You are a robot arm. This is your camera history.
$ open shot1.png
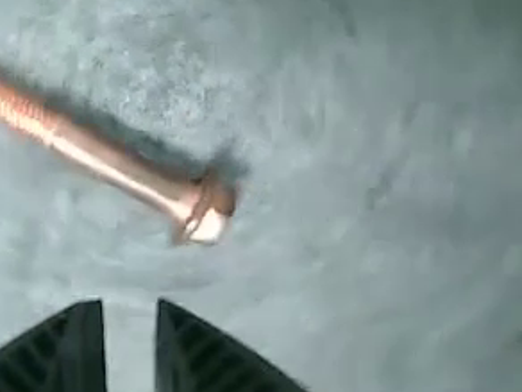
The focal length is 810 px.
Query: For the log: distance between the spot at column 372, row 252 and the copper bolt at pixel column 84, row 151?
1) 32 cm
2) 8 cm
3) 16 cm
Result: 2)
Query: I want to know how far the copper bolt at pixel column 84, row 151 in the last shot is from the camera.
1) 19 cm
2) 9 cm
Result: 1)
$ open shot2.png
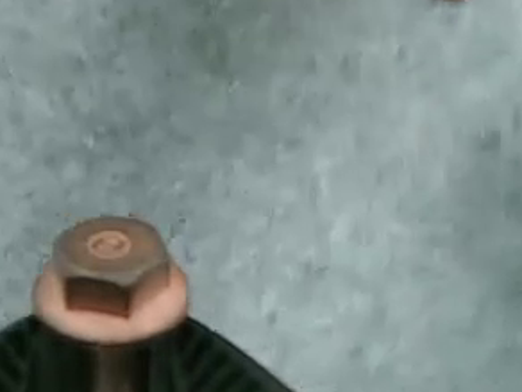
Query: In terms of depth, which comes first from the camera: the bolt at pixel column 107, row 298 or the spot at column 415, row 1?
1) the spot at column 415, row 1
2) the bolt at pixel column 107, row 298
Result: 2)
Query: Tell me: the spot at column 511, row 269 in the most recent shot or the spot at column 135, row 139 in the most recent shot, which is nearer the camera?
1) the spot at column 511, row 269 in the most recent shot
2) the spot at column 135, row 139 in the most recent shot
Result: 2)
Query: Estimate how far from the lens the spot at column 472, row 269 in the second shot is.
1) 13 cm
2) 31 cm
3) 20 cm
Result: 2)
